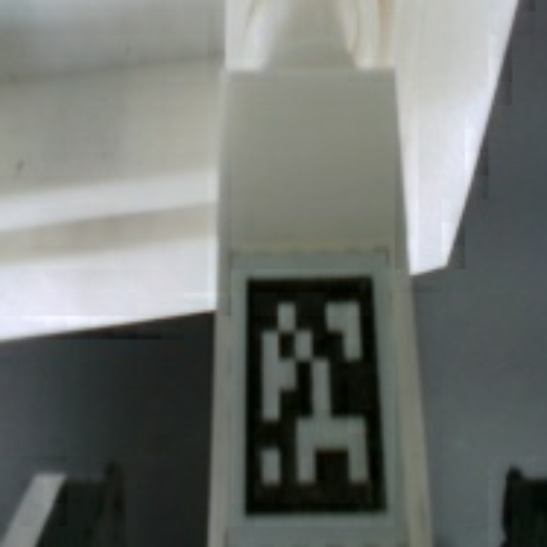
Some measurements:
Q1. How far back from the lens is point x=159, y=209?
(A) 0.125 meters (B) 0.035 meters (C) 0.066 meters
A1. (A)

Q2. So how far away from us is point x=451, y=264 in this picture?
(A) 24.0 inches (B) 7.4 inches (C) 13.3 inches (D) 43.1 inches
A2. (B)

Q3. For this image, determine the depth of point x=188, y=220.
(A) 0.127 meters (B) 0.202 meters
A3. (A)

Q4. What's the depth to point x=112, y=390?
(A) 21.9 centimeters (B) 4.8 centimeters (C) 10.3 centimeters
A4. (A)

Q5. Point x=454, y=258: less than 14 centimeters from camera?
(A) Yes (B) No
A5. (B)

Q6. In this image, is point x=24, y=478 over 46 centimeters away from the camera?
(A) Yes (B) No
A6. (B)

